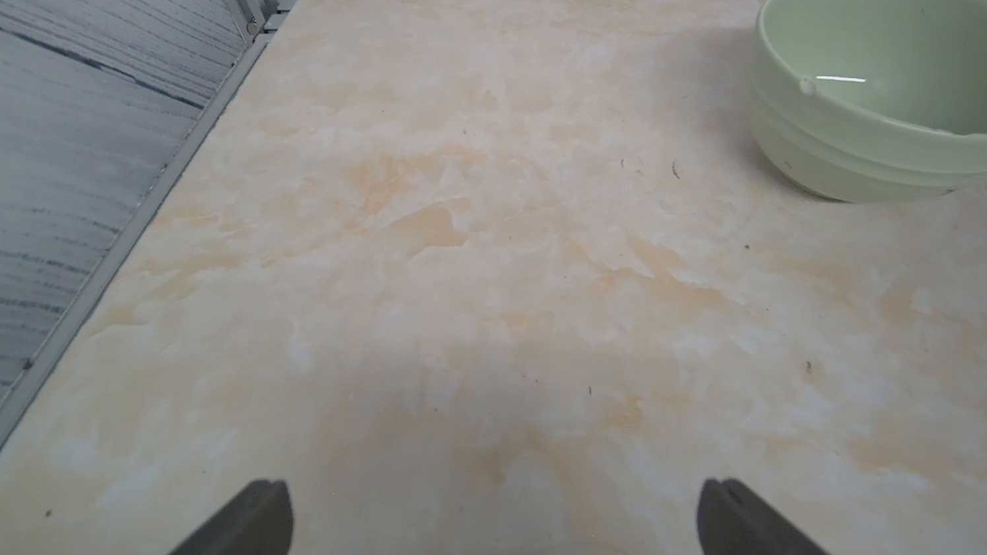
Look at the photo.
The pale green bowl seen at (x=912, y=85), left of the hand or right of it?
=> right
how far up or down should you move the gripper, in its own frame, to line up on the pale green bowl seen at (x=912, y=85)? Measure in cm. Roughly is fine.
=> up by 5 centimetres
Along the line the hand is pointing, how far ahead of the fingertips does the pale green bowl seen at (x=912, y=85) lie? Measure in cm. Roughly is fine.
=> 16 centimetres
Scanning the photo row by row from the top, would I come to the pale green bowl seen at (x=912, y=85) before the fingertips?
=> yes
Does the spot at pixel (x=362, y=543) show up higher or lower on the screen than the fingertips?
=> lower
